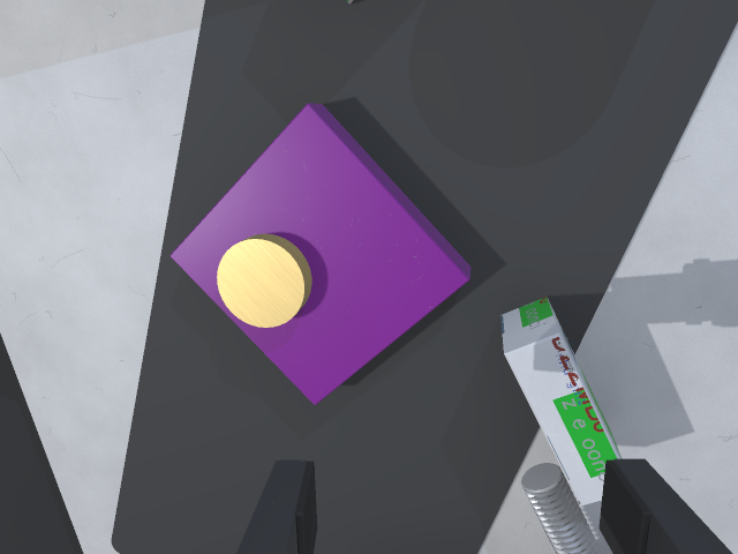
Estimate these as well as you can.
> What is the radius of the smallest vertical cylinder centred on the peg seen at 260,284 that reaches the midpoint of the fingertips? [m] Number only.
0.093
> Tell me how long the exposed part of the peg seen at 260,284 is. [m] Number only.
0.011
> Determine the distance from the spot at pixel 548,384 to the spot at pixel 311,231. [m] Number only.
0.116
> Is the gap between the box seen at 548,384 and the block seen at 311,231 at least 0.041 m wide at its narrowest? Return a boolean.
false
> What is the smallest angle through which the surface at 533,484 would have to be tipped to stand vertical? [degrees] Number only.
1
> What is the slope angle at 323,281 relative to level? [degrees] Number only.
0
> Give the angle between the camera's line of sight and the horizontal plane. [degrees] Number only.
70
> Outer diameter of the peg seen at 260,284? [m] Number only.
0.041
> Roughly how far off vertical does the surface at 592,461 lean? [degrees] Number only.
90
